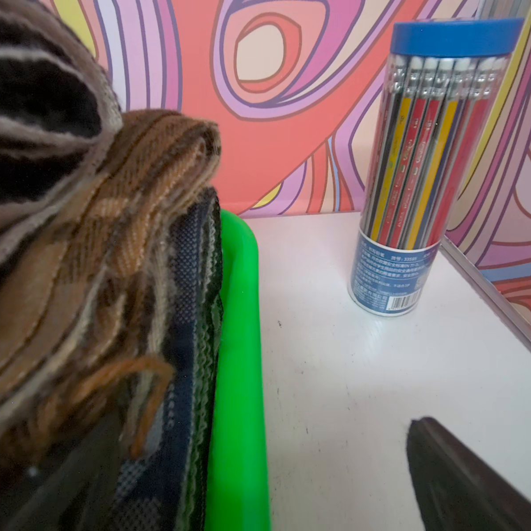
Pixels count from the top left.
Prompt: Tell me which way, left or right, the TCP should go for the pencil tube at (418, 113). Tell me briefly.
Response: Aligning the TCP with the pencil tube at (418, 113) requires a shift to the right.

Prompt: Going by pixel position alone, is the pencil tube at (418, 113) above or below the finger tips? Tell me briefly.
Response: The pencil tube at (418, 113) appears above the finger tips in the photo.

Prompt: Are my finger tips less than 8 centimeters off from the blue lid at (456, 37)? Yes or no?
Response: No

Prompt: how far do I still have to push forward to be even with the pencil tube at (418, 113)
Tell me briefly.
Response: The gripper's remaining advance to be level with the pencil tube at (418, 113) is 0.142 meters.

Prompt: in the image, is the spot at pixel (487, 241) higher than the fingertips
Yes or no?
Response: Yes.

